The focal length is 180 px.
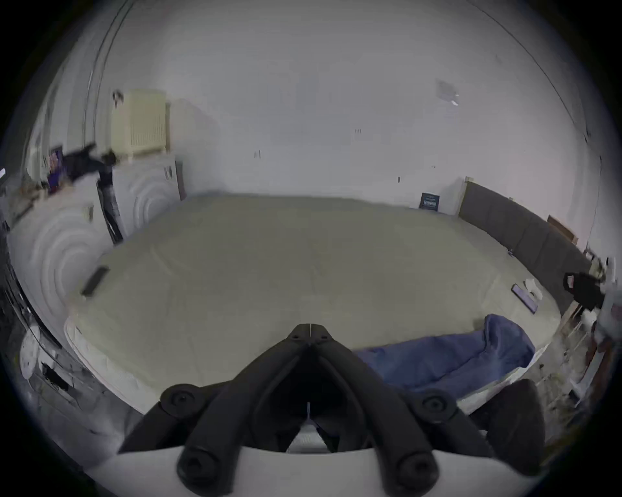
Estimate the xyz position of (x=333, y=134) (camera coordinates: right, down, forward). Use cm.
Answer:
(14.0, -72.4, 100.3)

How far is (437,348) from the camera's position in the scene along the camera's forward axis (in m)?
0.262

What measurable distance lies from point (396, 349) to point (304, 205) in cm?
82.1

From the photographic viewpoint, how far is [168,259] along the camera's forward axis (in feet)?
1.506

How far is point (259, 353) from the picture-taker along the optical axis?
0.277m

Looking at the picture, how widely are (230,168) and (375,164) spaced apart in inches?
38.77

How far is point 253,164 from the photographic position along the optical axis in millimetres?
1101

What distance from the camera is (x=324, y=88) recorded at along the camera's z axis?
849 millimetres

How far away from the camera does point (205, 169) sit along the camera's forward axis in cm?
109.9

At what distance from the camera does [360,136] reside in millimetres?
1005

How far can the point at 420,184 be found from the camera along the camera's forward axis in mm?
1146

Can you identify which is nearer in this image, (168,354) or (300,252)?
(168,354)

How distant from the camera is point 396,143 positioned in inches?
39.75

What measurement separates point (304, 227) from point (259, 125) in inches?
32.00

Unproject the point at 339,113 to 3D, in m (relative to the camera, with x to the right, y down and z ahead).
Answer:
(0.175, -0.846, 0.932)

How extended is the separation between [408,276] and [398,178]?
0.921 m

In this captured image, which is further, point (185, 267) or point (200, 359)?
point (185, 267)

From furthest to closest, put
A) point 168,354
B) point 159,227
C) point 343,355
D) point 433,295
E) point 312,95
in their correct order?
point 312,95 → point 159,227 → point 433,295 → point 168,354 → point 343,355

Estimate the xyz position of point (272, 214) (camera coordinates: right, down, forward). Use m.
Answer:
(-0.177, -0.163, 0.822)

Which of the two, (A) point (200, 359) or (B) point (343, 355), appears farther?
(A) point (200, 359)

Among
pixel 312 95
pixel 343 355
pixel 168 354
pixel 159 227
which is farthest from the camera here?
pixel 312 95

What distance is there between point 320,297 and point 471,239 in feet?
3.153

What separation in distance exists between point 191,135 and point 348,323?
4.846 feet
